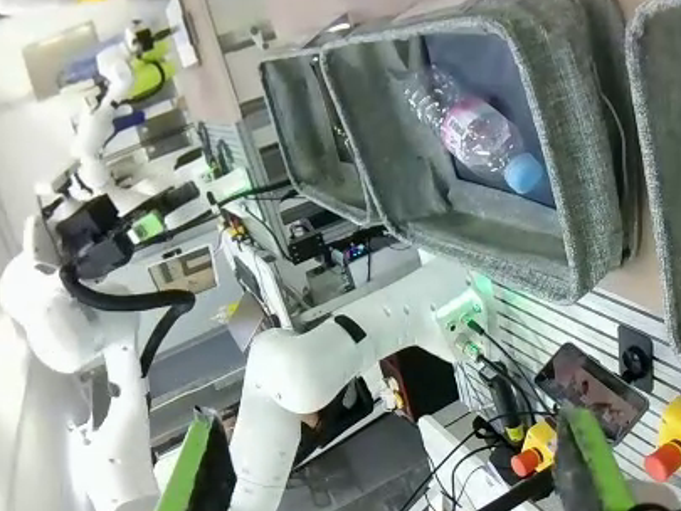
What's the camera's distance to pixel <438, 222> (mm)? 633 mm.
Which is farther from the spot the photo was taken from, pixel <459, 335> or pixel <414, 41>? Pixel <459, 335>.
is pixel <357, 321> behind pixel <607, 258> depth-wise Yep.
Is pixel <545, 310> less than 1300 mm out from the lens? Yep.
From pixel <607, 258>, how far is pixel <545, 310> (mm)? 468 mm.
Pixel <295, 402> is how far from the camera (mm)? 888 mm.
